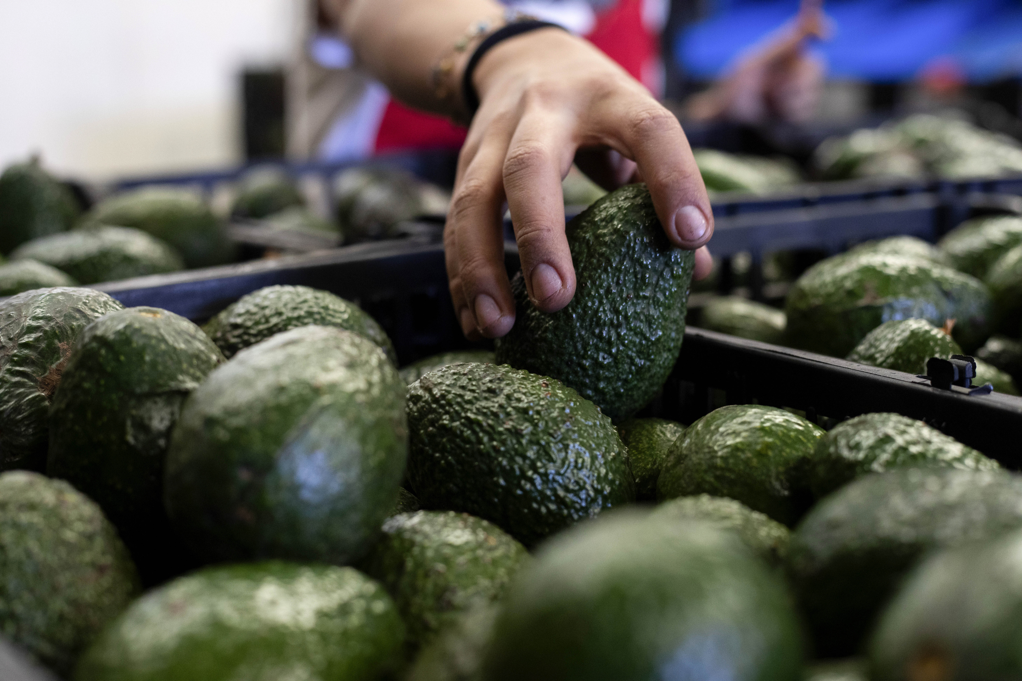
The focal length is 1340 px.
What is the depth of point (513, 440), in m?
0.444
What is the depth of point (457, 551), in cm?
40.4
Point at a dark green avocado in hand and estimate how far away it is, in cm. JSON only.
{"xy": [609, 307], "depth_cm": 49.0}
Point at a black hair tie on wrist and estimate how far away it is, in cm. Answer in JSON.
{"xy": [487, 47], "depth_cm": 64.9}
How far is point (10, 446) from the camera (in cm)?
44.8
